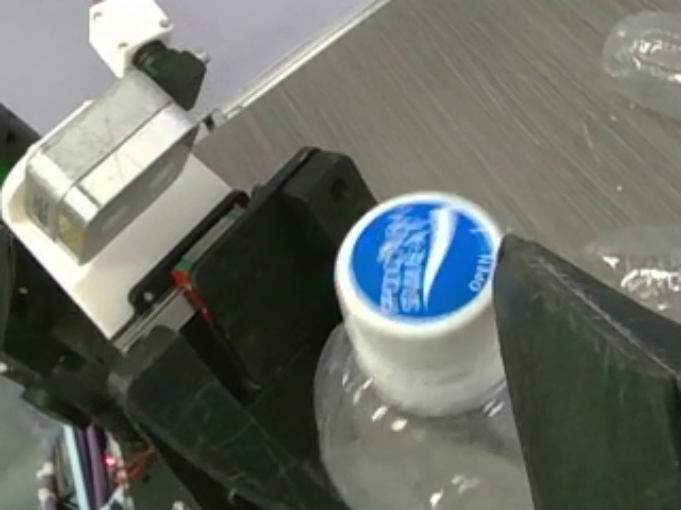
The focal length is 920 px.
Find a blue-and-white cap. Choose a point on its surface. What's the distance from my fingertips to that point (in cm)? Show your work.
Where the fingertips would meet: at (245, 251), depth ≈ 14.9 cm
Blue-and-white cap: at (420, 249), depth ≈ 15.7 cm
Forward = object depth - fingertip depth = 15.7 - 14.9 = 0.8 cm
Right of the fingertips ≈ 3.0 cm
Down from the fingertips ≈ 0.1 cm
Straight-line distance = √(forward² + right² + down²) = √(0.8² + 3.0² + 0.1²) = 3.1 cm
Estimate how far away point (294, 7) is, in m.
0.87
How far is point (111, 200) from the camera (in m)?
0.23
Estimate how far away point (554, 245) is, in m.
0.57
